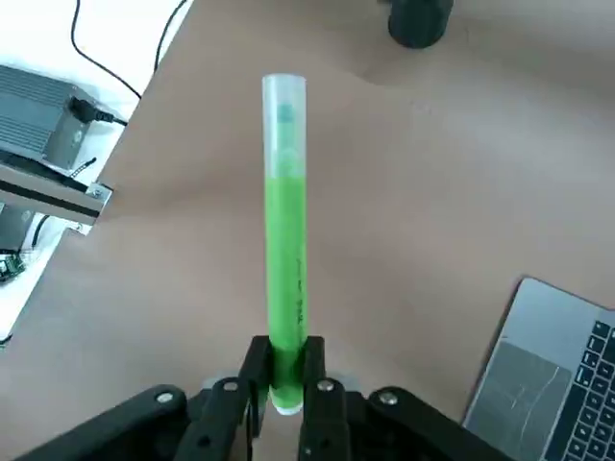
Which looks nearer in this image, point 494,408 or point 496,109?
point 494,408

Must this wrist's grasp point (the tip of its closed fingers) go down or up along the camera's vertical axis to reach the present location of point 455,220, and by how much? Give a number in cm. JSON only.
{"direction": "up", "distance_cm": 7.1}

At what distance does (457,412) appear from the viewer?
0.45 metres

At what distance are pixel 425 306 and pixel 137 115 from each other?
50.7 cm

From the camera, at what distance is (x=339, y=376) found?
1.565 feet

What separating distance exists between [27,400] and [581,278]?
0.77 meters

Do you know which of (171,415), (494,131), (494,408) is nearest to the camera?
(171,415)

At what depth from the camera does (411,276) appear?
1.590 ft

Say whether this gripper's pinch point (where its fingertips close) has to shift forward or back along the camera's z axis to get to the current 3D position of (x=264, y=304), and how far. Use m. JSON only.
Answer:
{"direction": "forward", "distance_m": 0.348}

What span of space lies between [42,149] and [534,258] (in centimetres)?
69.7

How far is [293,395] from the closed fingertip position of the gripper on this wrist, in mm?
16

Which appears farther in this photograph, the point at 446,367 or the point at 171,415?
the point at 446,367

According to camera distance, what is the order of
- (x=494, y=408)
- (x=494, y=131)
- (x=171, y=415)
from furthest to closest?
1. (x=494, y=131)
2. (x=494, y=408)
3. (x=171, y=415)

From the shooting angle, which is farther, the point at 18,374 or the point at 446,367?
the point at 18,374

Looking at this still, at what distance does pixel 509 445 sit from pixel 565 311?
0.568 ft

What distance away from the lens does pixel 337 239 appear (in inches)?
19.87

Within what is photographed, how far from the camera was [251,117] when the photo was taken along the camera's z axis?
54.8 cm

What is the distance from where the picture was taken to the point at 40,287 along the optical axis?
21.77 inches

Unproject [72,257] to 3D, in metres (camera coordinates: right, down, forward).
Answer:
(-0.353, 0.033, 0.552)

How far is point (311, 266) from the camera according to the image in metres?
0.50

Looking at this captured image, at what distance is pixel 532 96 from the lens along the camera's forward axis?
1.636ft

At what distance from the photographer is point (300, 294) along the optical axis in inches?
5.52

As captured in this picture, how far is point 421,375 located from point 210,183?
1.262ft

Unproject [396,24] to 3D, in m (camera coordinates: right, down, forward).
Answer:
(0.120, -0.291, 0.509)

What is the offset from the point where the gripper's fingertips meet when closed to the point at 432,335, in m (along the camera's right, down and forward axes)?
(0.165, 0.076, 0.314)

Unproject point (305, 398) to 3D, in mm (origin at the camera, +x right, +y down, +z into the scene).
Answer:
(-1, 49, 113)

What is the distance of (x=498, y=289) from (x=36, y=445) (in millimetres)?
662
